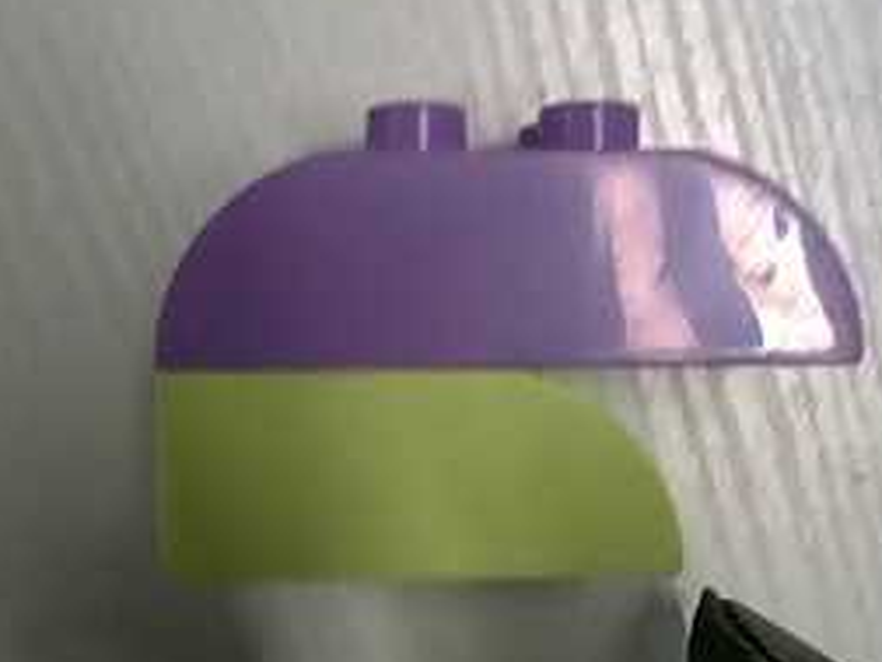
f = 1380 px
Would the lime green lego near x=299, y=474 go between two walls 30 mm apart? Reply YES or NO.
YES
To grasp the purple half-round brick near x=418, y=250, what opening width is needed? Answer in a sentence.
I'd put it at 19 mm.
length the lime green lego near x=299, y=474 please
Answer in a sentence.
It's about 45 mm long.
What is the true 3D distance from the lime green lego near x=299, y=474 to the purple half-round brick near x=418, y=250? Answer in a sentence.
It comes to 22 mm.
